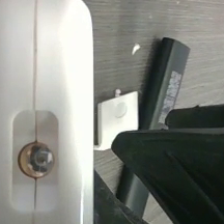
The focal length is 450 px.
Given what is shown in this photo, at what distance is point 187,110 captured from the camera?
0.320 meters

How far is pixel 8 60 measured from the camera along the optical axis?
0.074 m

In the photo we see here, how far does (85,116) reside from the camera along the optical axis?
0.078 m

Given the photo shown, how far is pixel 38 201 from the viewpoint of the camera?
7.3 cm

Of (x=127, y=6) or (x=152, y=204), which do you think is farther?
(x=152, y=204)

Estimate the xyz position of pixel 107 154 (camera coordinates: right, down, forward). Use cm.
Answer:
(-0.4, 3.0, 32.2)

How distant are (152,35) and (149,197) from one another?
0.150 meters

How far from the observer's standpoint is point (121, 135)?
0.850ft

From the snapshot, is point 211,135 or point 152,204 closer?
point 211,135

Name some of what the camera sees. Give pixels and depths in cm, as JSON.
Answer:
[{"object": "white remote control", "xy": [36, 146], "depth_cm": 7.4}]

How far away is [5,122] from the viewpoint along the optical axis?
0.073m

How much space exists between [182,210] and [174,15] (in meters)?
0.177

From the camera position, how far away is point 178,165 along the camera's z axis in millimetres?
240

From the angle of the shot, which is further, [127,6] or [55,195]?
[127,6]

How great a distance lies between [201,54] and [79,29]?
0.368 meters

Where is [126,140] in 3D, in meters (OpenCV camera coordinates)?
(0.007, 0.016, 0.256)

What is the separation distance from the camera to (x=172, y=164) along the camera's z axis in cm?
24.2
